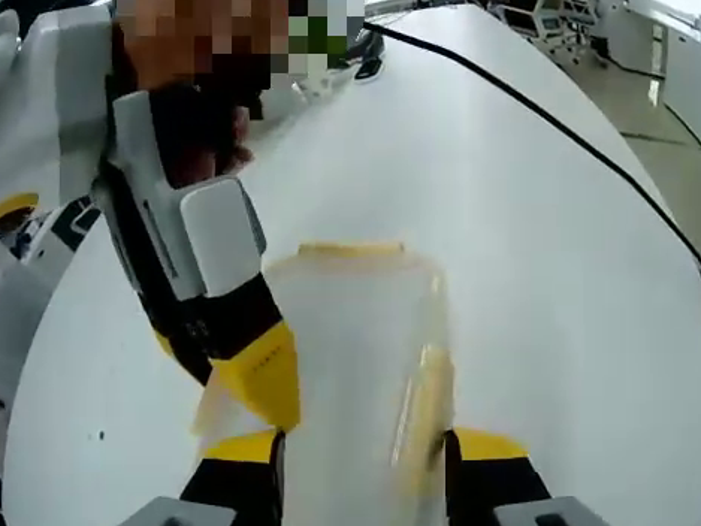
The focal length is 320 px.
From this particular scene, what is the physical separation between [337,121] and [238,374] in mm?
440

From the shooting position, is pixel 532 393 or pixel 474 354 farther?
pixel 474 354

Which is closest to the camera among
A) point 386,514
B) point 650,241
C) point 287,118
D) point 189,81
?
point 189,81

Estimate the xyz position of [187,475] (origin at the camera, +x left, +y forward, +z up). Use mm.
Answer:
(147, 200, -178)

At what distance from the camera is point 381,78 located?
517 mm

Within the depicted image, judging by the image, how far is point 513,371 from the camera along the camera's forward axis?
0.544 ft

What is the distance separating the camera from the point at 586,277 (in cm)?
17.8

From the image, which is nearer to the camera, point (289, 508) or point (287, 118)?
point (289, 508)

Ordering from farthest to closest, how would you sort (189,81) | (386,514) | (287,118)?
(287,118), (386,514), (189,81)

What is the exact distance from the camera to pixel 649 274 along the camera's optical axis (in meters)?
0.15

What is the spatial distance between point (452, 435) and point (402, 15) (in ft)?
4.53

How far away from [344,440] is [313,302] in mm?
114

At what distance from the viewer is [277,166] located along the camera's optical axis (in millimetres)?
430

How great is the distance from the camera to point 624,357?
13.6 centimetres

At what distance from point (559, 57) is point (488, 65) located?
2.31m

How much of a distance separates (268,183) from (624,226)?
0.41m

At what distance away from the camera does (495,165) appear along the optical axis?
0.28 meters

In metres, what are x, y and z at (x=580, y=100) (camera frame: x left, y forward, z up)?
(-0.296, 0.296, 0.225)

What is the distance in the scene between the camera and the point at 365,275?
0.831 feet

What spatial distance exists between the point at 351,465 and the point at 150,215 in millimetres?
177

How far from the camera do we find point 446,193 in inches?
10.84

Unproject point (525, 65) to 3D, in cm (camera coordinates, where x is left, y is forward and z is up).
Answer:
(-28.3, 39.7, 34.5)

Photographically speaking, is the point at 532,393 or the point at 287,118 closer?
the point at 532,393
